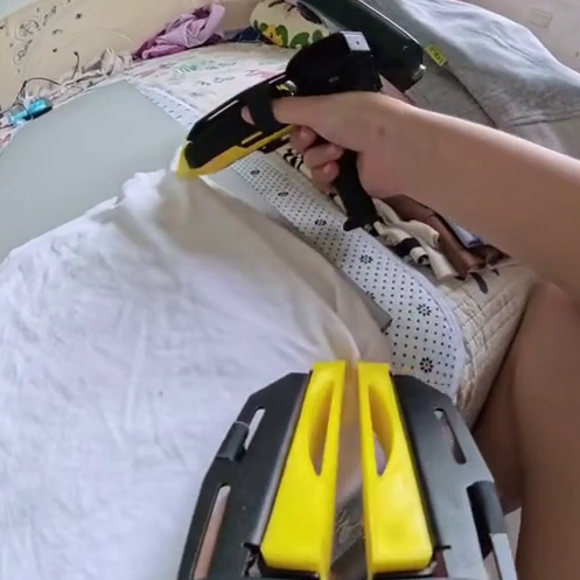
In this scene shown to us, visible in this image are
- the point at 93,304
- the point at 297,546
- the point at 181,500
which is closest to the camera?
the point at 297,546

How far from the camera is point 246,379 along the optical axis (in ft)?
0.625

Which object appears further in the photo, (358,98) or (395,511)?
(358,98)

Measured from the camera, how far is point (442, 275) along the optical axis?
0.267 m

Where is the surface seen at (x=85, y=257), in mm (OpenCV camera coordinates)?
(-198, -39, 292)

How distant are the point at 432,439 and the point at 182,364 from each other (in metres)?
0.167

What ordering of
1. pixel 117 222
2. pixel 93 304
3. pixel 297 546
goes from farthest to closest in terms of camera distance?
pixel 117 222
pixel 93 304
pixel 297 546

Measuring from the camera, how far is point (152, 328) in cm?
22.8

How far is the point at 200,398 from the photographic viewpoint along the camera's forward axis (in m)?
0.184

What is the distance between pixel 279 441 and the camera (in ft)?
0.269

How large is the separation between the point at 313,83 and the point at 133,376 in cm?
23.4

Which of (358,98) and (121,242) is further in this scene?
(121,242)

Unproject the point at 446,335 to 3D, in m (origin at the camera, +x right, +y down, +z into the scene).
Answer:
(0.121, 0.033, 0.233)

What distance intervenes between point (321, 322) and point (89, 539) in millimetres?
197

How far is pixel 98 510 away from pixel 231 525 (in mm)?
146

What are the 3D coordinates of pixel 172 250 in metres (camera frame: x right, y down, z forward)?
(-0.103, -0.037, 0.284)

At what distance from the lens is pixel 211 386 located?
0.189 metres

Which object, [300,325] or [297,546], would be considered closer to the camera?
[297,546]

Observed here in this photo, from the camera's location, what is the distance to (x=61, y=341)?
8.96 inches

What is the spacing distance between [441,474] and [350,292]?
0.590ft

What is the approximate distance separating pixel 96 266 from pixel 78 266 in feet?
0.075

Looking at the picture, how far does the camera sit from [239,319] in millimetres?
224

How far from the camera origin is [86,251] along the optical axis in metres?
0.299
